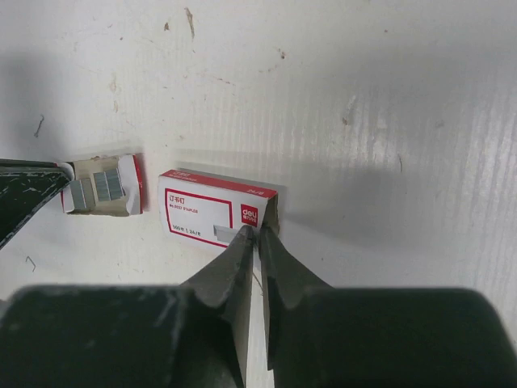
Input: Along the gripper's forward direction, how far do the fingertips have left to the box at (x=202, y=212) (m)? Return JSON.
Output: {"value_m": 0.016}
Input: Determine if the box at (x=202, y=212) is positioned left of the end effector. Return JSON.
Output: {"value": true}
